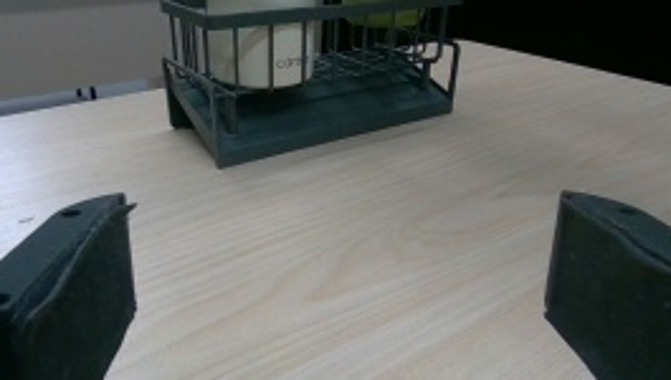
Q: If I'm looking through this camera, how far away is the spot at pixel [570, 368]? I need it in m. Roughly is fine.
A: approx. 0.23 meters
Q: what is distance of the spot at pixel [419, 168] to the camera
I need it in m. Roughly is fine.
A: approx. 0.40 meters
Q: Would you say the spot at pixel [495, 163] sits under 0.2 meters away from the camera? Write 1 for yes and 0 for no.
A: 0
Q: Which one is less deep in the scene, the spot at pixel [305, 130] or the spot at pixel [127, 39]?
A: the spot at pixel [305, 130]
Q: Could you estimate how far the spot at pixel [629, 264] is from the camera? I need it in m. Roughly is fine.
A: approx. 0.08 meters
